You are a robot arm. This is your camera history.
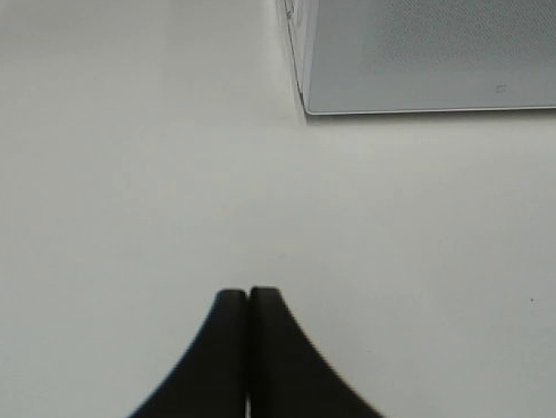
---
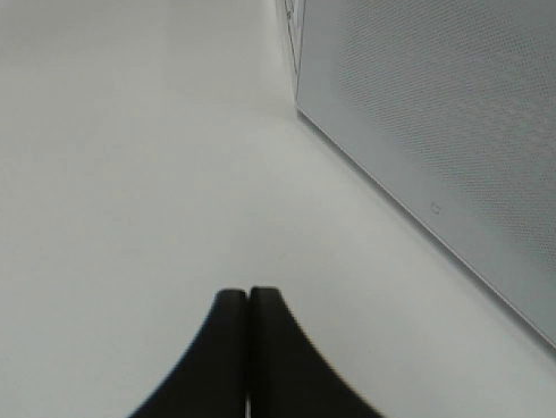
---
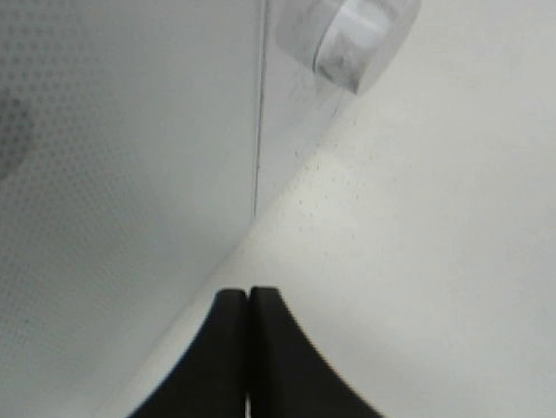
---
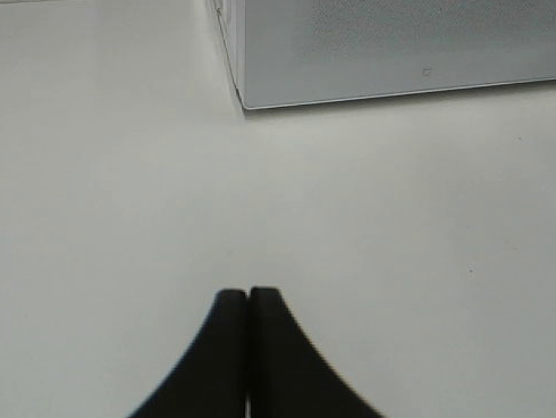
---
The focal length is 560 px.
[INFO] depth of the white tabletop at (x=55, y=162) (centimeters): 48.1
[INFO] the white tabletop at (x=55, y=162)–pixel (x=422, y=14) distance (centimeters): 33.8
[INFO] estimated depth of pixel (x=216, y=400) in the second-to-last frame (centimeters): 7.7
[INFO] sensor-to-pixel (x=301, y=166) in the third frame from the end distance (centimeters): 49.8
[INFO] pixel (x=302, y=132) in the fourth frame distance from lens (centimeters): 51.9
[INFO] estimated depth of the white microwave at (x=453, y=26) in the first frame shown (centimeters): 45.8
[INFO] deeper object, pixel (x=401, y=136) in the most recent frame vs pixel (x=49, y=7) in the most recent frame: pixel (x=49, y=7) in the most recent frame
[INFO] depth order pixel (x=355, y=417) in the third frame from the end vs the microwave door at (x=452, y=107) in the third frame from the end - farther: microwave door at (x=452, y=107) in the third frame from the end
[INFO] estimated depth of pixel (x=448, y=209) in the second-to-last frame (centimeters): 29.7
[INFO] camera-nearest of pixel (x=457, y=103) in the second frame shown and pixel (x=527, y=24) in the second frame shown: pixel (x=527, y=24) in the second frame shown
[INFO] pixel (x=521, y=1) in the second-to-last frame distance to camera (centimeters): 36.1
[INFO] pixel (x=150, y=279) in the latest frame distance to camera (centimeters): 41.3
